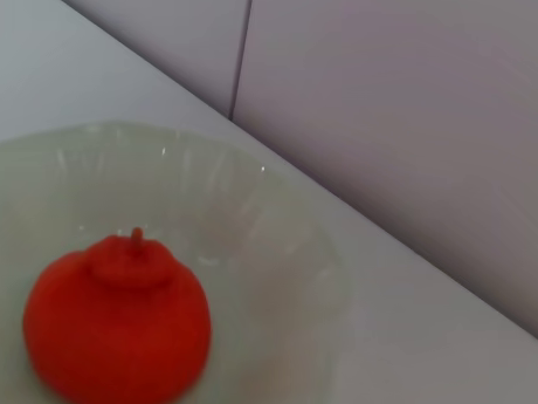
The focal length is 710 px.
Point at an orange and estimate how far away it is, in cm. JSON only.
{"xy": [118, 322], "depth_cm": 31.1}
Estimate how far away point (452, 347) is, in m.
0.400
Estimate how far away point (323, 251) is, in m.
0.379
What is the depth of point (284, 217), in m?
0.394
